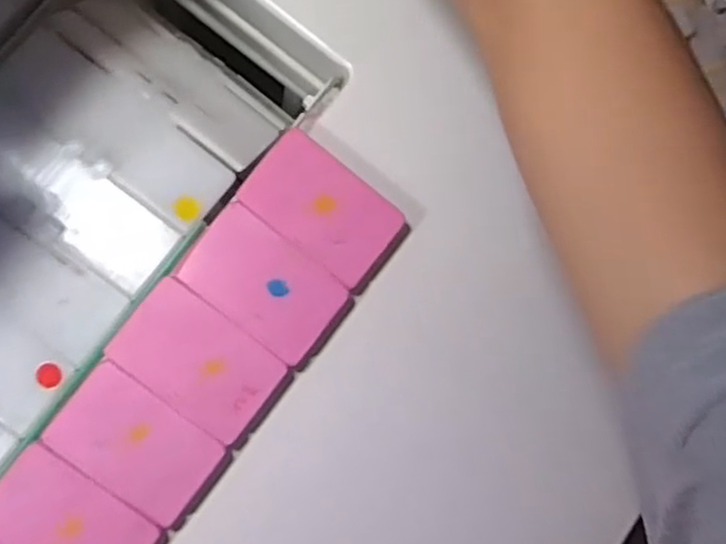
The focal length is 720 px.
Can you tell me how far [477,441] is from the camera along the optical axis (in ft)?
1.162

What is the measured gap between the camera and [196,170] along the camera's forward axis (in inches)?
13.42

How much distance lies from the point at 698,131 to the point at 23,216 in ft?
0.906

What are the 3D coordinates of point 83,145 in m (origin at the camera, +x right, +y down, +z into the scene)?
(-0.129, -0.058, 0.333)

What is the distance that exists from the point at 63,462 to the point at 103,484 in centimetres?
1.9

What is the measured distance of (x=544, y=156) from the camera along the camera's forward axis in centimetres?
23.0

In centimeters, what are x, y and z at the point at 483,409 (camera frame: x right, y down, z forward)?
(5.9, 6.7, 35.4)

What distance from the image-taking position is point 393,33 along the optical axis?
358 mm

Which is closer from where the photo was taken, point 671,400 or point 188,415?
point 671,400

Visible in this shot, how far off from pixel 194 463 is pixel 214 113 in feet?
0.544

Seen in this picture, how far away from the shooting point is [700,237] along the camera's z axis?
0.208m

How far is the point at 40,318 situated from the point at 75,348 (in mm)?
20

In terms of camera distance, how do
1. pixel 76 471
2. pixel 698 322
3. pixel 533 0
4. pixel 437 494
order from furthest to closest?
pixel 437 494
pixel 76 471
pixel 533 0
pixel 698 322

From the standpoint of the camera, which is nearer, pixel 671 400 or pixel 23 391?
pixel 671 400

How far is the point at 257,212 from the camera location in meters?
0.333

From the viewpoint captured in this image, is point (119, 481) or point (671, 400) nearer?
point (671, 400)

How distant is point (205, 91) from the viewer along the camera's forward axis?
35.8cm

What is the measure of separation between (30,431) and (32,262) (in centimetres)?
7.4

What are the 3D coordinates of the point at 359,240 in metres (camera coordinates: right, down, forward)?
(-0.002, -0.015, 0.341)

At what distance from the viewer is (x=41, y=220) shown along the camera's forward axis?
0.326 meters

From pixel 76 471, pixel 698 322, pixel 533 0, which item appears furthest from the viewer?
pixel 76 471

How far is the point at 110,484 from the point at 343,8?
0.249 m

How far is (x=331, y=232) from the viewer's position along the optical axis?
0.339 metres
